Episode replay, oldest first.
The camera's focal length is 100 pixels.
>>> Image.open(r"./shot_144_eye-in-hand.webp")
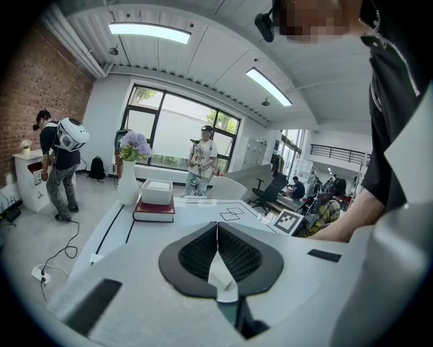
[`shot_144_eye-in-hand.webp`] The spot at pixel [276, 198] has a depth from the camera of 2.32 metres.
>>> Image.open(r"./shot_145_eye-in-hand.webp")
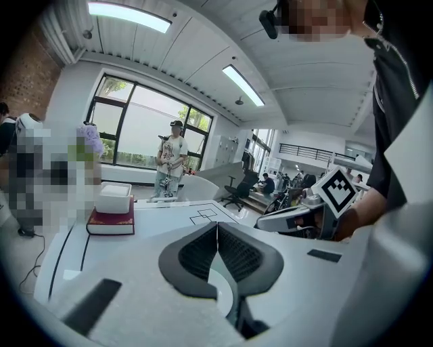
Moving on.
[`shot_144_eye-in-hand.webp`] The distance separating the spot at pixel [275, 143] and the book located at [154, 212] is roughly 4.93 metres.
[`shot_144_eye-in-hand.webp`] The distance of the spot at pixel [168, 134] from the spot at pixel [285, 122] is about 3.81 metres.
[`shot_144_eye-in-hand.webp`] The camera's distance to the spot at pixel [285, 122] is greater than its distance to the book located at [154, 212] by 2.60 metres.
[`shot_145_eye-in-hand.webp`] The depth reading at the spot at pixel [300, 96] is 1.50 metres.
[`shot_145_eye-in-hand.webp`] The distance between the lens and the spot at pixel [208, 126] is 3.42 metres.
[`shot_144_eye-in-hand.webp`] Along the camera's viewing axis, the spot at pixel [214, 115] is 3.03 metres out.
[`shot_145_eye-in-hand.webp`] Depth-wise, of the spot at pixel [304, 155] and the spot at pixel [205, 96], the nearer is the spot at pixel [205, 96].
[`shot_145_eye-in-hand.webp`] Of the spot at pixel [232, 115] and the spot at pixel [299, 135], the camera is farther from the spot at pixel [299, 135].
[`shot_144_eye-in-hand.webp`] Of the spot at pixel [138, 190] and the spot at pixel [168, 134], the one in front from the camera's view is the spot at pixel [138, 190].
